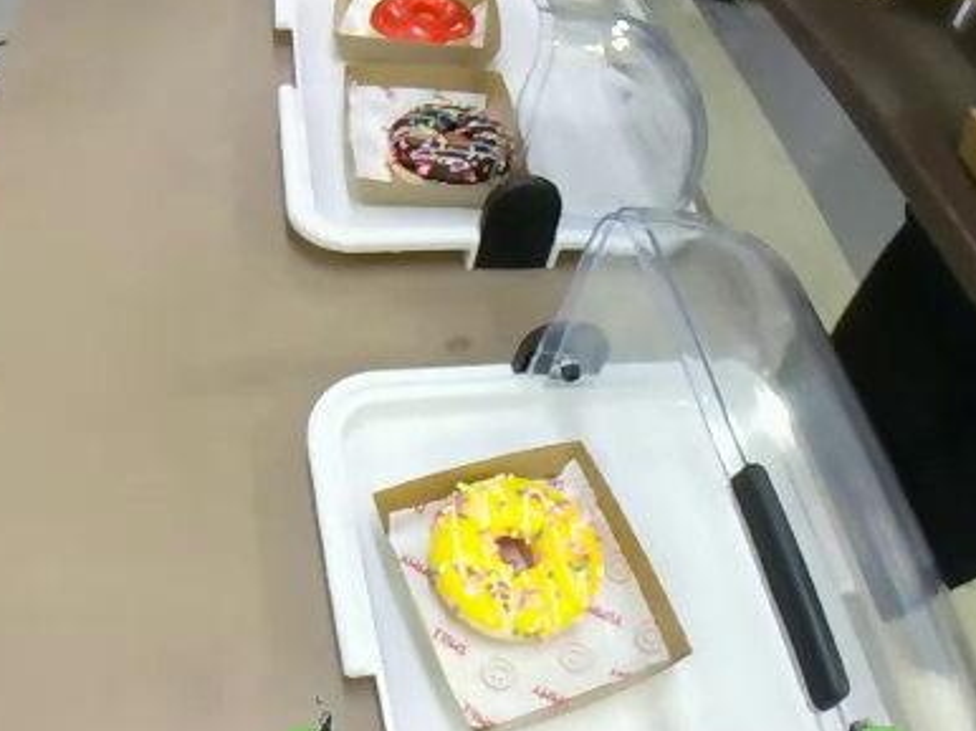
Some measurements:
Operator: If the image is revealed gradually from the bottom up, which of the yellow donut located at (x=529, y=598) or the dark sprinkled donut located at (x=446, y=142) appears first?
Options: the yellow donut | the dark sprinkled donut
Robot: the yellow donut
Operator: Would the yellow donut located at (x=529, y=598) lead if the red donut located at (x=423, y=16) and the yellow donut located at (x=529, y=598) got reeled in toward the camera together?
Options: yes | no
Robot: yes
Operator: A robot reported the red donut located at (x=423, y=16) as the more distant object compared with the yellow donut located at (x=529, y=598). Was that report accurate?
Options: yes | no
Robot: yes
